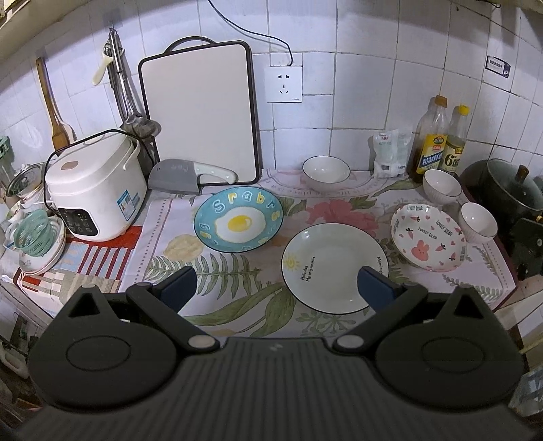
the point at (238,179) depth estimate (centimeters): 65.1
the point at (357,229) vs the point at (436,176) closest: point at (357,229)
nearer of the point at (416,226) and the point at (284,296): point at (284,296)
